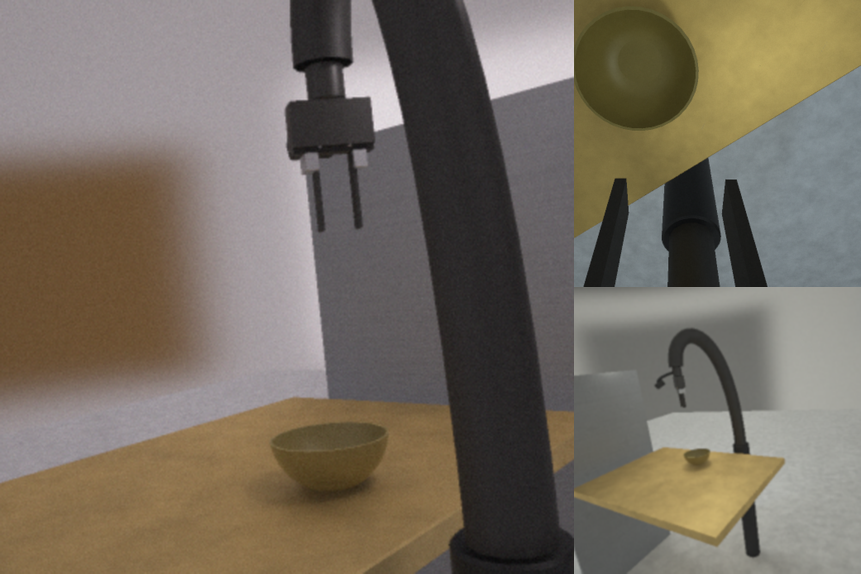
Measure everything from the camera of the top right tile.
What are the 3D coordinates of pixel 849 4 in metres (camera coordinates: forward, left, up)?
(0.370, -0.140, 0.149)

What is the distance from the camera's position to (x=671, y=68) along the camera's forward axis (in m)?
0.372

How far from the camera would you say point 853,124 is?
4.077ft

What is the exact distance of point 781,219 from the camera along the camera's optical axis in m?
1.435

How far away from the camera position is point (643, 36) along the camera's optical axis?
1.160 ft

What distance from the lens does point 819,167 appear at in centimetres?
132.1

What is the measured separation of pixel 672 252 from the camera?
0.436 m

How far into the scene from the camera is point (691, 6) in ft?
1.146

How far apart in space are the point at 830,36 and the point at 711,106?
155 mm

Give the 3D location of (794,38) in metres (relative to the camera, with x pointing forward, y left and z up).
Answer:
(0.380, -0.085, 0.118)

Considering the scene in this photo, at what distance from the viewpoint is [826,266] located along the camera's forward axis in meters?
1.608

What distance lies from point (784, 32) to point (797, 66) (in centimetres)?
4.3

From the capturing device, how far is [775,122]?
1.204 m

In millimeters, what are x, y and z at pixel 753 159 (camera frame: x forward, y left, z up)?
(1270, -133, -60)
